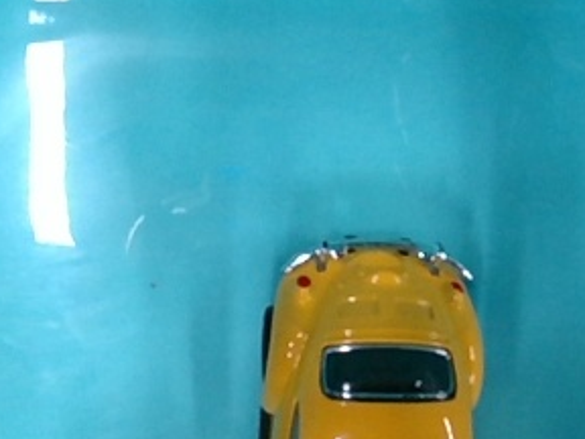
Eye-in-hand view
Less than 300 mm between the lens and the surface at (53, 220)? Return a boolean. True
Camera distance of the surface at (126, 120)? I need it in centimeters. 17.2 cm
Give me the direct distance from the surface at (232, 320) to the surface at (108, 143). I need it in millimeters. 46 mm
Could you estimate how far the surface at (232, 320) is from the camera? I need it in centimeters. 17.7 cm
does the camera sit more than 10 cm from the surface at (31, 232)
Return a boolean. True
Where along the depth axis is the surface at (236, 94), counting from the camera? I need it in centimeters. 17.2 cm
